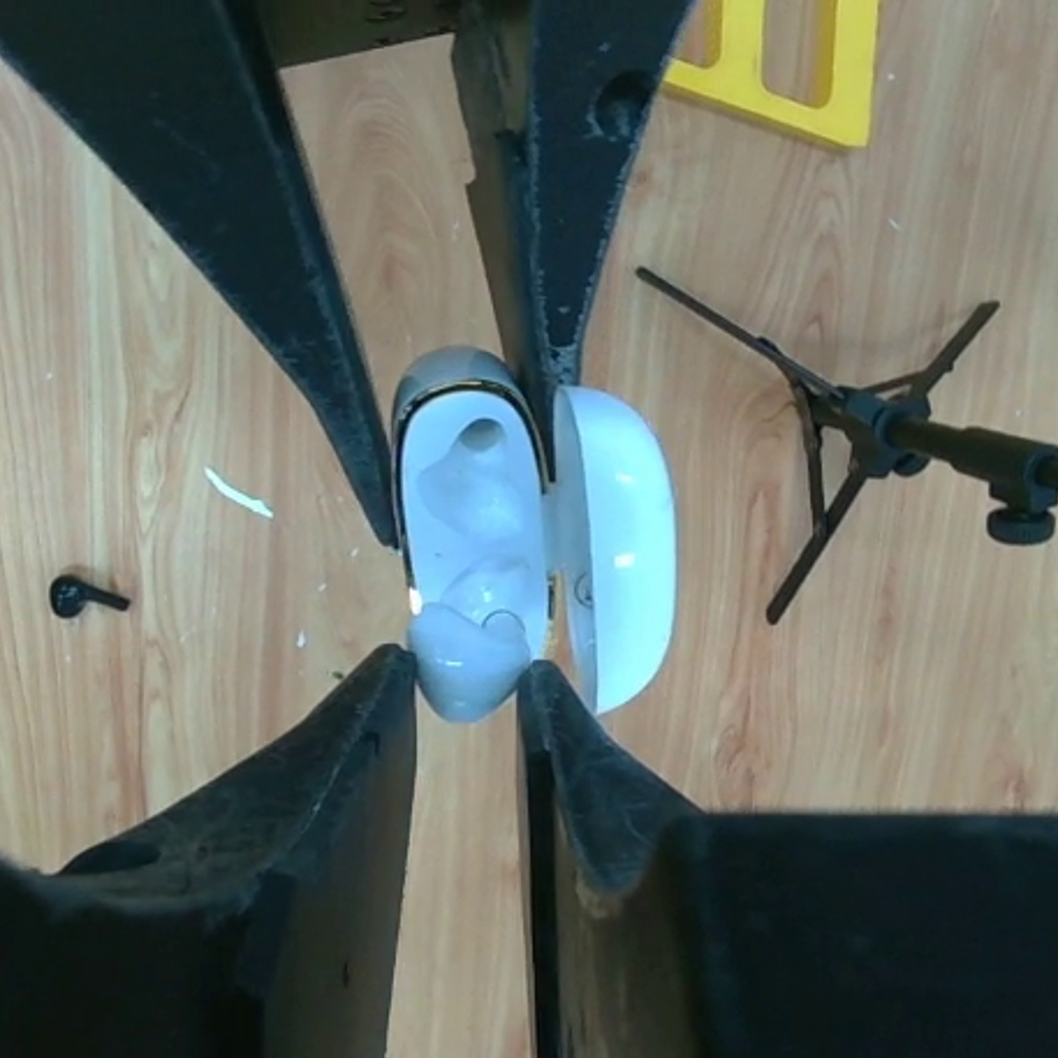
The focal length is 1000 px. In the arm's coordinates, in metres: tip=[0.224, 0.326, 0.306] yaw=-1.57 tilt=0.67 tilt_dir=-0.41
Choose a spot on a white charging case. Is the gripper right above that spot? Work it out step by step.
White charging case: at (517, 538)
Spot straight below the gripper: (464, 670)
Offset right in the picture ~ 0.010 m
Offset up in the picture ~ 0.018 m
Picture right, in the arm's axes = (cos(yaw), sin(yaw)) = (cos(-1.57), sin(-1.57)) = (0.001, -1.000)
Picture up, in the arm's axes = (-sin(yaw), cos(yaw)) = (1.000, 0.001)
Move = offset right * picture right + offset up * picture up = 0.010 * (0.001, -1.000) + 0.018 * (1.000, 0.001) = (0.018, -0.010) m
New position = tip + move = (0.224, 0.326) + (0.018, -0.010) = (0.242, 0.316) m
Length of the move = sqrt(0.018**2 + (-0.010)**2) = 0.021 m
Lined up (within 0.02 m)? 0.021 >= 0.02, so no
